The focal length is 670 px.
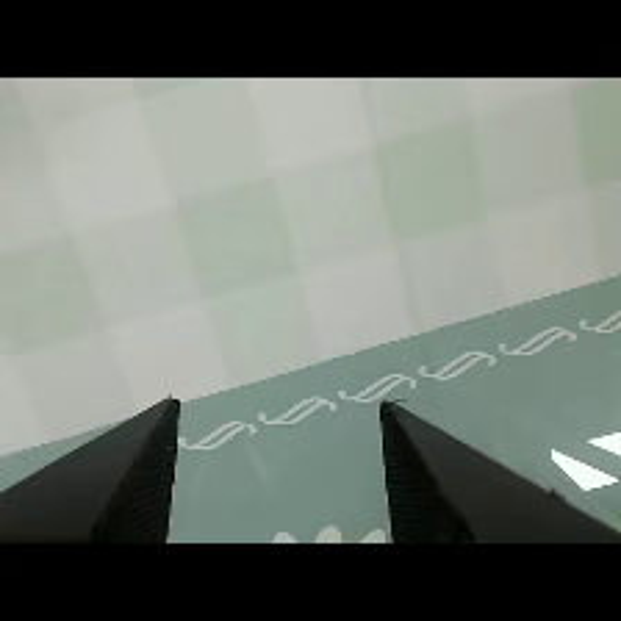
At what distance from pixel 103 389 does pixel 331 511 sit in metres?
0.109

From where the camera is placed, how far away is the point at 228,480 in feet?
0.914

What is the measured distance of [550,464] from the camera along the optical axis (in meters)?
0.289

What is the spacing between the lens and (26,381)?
26.0cm

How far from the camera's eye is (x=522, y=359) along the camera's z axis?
27.4 cm

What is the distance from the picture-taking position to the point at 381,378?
0.271 m

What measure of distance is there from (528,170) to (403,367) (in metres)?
0.090

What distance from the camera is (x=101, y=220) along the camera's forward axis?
245 millimetres

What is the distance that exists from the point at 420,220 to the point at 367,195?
23 mm

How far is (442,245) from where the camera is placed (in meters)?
0.258

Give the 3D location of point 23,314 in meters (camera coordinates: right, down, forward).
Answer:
(-0.101, -0.003, 0.252)

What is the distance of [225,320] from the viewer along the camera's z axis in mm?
259

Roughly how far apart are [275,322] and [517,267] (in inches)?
3.85

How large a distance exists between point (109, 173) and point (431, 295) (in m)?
0.130

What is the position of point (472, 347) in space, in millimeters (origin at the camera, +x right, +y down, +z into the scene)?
(75, 11, 271)

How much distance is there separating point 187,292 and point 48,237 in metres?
0.054

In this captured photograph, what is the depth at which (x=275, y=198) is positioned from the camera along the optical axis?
0.248 meters

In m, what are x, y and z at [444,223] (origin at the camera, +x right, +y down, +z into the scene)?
(0.060, -0.038, 0.256)
